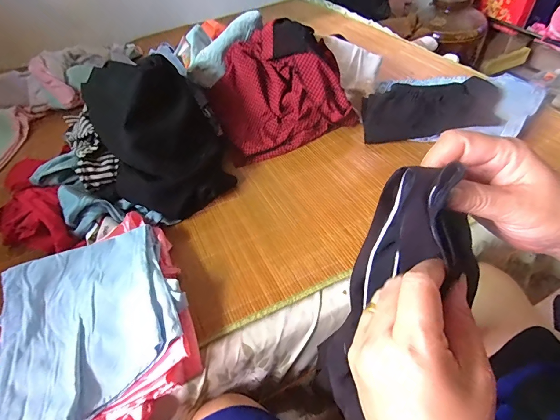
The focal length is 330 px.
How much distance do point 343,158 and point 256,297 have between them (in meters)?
0.373

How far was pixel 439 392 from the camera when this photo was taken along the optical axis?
15.8 centimetres

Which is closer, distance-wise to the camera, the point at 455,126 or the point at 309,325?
the point at 309,325

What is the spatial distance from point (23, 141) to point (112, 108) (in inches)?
19.77

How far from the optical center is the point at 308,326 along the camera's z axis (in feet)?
1.678

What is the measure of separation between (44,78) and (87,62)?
0.148 metres

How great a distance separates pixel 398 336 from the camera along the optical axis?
0.169 meters

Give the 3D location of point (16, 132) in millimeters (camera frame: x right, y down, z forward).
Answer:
(-750, -221, 947)

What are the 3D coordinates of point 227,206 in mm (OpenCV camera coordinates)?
(-106, -8, 669)

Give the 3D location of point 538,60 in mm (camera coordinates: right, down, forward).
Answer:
(1448, -837, 1866)

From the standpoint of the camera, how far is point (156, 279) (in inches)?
19.42

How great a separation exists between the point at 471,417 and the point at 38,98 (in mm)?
1273

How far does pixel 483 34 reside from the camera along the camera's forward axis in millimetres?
1616

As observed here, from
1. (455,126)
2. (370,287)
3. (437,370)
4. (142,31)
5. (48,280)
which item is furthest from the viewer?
(142,31)

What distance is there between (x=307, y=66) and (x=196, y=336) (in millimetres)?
577

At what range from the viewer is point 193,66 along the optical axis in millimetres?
777

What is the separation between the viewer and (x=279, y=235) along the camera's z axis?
1.958ft

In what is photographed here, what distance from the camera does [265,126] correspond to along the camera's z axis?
772mm

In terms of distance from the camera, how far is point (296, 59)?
0.716 m

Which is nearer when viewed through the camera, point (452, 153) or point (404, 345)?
point (404, 345)

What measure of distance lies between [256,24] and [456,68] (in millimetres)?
551

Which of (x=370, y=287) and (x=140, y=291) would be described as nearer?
(x=370, y=287)

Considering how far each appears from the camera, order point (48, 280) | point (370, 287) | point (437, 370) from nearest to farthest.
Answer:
point (437, 370), point (370, 287), point (48, 280)
